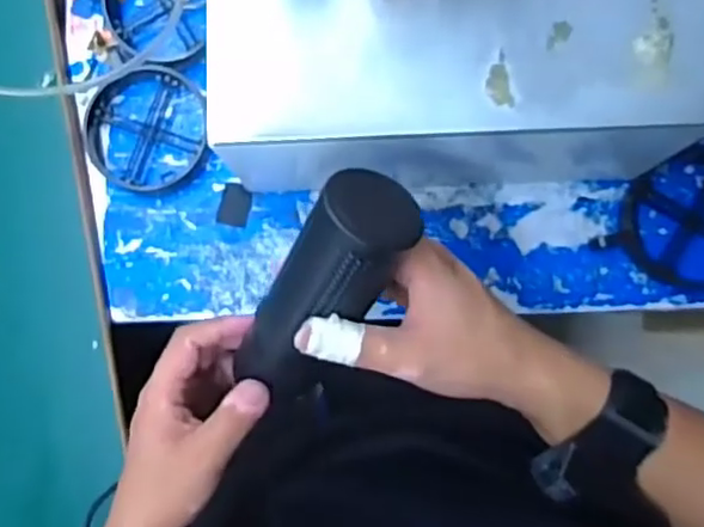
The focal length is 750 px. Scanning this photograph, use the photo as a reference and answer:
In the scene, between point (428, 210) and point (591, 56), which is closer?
point (591, 56)

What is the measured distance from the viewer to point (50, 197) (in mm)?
587

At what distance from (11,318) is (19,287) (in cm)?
2.6

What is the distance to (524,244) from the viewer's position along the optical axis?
588 mm

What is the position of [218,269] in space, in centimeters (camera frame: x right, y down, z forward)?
(-10.8, 0.5, 59.3)

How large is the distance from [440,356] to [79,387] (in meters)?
0.317

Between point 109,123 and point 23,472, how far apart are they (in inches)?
11.31

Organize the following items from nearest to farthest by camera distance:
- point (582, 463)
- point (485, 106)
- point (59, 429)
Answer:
point (582, 463)
point (485, 106)
point (59, 429)

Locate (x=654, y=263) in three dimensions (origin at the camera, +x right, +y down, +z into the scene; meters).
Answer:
(0.226, 0.001, 0.572)

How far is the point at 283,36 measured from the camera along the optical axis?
0.448 meters

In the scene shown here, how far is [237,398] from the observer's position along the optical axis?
43.9 cm

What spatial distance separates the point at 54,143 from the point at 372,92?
11.35 inches

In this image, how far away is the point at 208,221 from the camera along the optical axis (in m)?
0.596

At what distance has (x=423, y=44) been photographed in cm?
44.2

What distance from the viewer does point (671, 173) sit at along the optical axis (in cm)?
59.5

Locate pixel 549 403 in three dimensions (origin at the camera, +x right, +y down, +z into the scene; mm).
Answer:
(107, 76, 409)

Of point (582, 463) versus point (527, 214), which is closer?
point (582, 463)

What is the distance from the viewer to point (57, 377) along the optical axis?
57.4 cm

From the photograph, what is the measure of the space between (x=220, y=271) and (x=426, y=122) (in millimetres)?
232

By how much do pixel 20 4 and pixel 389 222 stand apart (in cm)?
42.1

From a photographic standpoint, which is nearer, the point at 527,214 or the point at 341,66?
the point at 341,66

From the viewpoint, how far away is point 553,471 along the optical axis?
1.283 ft

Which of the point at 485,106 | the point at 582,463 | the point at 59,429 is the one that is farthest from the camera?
the point at 59,429
